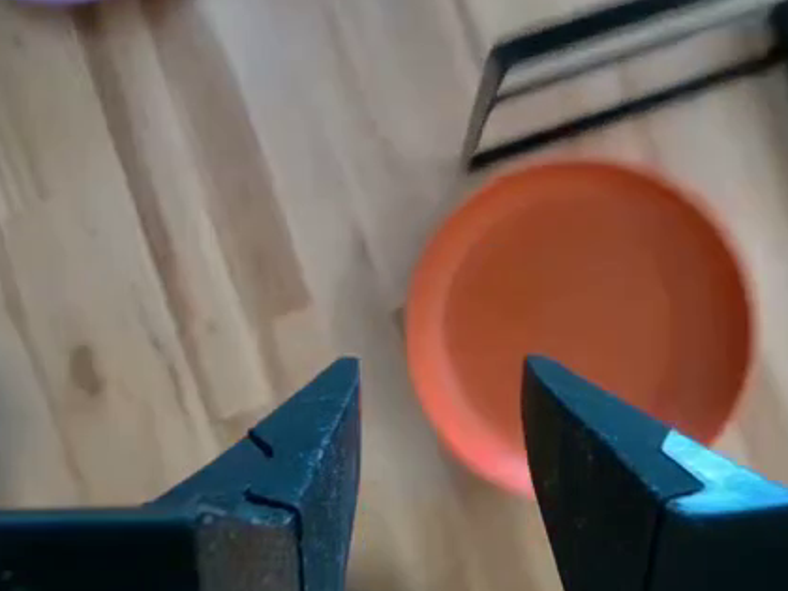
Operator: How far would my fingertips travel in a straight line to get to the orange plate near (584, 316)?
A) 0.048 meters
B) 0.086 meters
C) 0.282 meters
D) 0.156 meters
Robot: C)
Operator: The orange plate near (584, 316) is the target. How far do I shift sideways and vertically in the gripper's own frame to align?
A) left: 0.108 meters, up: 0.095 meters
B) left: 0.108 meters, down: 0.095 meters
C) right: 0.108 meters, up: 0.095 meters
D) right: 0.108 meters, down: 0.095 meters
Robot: D)
